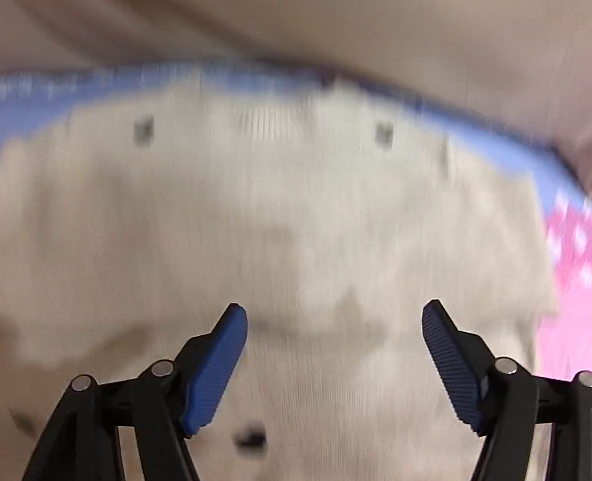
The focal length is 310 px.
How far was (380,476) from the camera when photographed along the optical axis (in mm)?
146

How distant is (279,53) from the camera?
0.272m

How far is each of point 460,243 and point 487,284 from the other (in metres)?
0.043

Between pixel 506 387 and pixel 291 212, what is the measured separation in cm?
17.6

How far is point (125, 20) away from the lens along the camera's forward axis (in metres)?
0.208

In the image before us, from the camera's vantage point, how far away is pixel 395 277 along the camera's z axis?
21.0 cm

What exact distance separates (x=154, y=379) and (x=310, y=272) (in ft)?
0.453

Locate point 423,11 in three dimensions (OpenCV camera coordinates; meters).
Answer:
(0.088, -0.168, 0.165)

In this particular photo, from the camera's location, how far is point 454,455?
6.10 inches

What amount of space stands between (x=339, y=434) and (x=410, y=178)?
20.7cm

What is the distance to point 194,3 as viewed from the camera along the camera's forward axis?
0.199 metres

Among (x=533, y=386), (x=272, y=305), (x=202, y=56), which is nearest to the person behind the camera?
(x=533, y=386)

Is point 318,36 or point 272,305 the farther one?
point 318,36

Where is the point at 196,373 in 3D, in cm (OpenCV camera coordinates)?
(-2.8, 3.7, 7.7)

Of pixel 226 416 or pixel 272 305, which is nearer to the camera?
pixel 226 416

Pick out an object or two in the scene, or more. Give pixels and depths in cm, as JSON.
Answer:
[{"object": "sweater", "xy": [260, 224], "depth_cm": 20.8}]

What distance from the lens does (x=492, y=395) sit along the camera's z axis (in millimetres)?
63

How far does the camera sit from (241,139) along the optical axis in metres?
0.233
